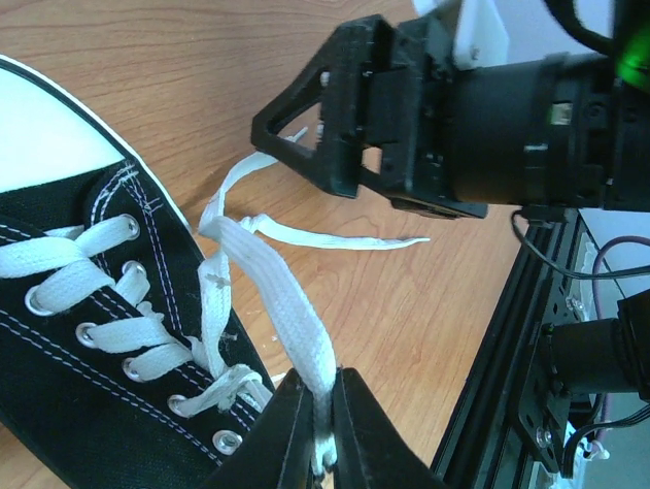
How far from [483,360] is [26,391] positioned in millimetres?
307

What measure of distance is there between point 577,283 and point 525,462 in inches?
10.60

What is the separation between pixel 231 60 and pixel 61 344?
0.193 metres

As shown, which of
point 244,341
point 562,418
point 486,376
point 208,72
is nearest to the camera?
point 244,341

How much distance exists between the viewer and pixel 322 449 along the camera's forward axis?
3.26 inches

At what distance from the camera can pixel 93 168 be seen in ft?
0.453

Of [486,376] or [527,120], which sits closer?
[527,120]

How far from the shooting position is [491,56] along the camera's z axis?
177 mm

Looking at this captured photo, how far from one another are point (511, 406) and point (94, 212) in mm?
321

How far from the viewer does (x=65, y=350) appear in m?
0.117

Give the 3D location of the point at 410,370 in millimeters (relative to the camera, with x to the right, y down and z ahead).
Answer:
(56, 83, 264)

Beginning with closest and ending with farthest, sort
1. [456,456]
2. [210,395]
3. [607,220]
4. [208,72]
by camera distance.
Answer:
[210,395] < [208,72] < [456,456] < [607,220]

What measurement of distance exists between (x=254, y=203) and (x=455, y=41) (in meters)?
0.125

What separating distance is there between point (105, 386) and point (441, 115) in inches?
5.92

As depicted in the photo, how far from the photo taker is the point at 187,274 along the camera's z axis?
6.19 inches

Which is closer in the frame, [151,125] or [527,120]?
[527,120]

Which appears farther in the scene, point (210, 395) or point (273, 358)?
point (273, 358)

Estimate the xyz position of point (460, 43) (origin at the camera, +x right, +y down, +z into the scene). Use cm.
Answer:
(5.4, -8.0, 16.1)

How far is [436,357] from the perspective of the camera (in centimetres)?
28.5

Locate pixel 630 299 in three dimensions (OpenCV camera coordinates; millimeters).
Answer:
(249, 45, 326)

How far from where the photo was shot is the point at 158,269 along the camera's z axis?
147 millimetres

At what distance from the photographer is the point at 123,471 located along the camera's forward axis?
0.389 feet

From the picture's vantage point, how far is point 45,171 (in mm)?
126
